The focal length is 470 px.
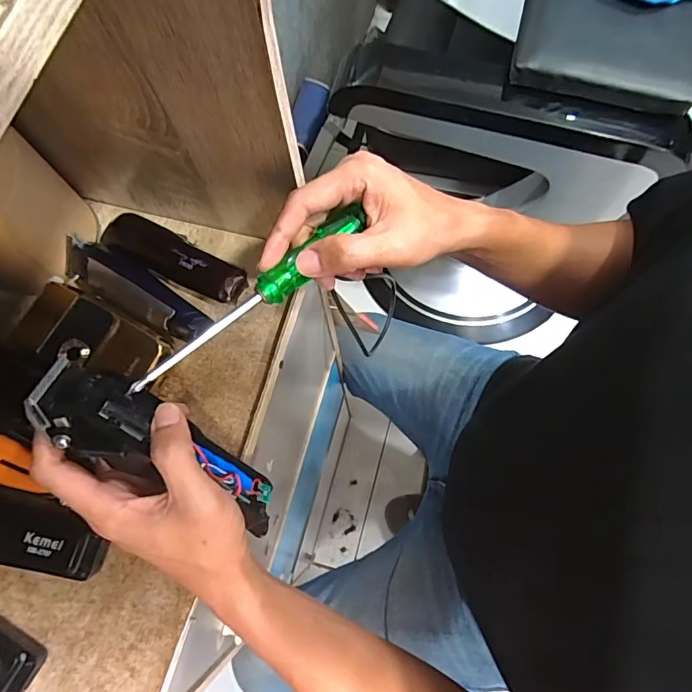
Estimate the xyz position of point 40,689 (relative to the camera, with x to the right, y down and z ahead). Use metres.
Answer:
(-0.208, 0.233, 0.319)

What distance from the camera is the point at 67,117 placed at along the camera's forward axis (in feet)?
1.09

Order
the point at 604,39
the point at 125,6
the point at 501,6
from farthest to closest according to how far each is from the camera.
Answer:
the point at 501,6 > the point at 604,39 > the point at 125,6

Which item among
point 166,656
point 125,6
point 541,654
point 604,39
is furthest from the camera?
point 604,39

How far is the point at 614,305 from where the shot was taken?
13.61 inches

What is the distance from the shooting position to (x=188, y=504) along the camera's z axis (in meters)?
0.27

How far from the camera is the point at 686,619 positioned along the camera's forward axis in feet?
0.62

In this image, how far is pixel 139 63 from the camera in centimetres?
26.5

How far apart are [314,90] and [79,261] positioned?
3.048ft

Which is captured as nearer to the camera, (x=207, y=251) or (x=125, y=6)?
(x=125, y=6)

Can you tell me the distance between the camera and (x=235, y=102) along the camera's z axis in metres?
0.27

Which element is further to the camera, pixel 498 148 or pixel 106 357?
pixel 498 148

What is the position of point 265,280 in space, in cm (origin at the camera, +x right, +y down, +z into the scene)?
(-5.2, -4.2, 30.3)

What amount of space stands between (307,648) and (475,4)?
1.04 metres

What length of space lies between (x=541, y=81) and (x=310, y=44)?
0.78m

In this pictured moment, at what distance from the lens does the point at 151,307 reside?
1.221 ft

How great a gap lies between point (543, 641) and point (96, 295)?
1.320 feet

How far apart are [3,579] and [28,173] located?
0.983 feet

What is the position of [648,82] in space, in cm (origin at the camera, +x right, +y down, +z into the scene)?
(35.8, -31.2, 55.5)

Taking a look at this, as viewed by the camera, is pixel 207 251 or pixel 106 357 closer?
pixel 106 357

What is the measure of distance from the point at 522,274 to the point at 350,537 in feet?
3.07

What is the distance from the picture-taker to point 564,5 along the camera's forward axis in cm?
58.3

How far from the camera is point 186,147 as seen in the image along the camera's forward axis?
32.7 centimetres
